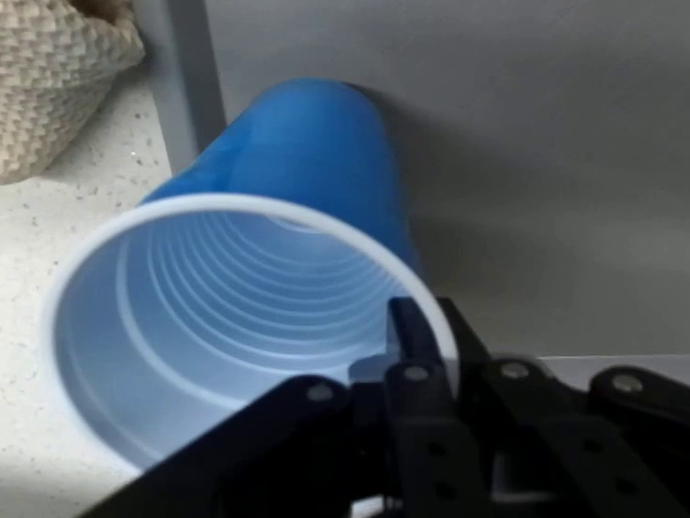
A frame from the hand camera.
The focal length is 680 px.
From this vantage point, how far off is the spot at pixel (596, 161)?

about 25.7 cm

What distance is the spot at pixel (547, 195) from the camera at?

about 26.6 cm

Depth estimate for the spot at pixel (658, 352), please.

about 30.8 cm

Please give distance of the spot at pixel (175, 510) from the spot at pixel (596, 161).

about 21.4 cm

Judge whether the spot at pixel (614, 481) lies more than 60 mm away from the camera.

yes

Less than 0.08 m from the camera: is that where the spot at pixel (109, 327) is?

no

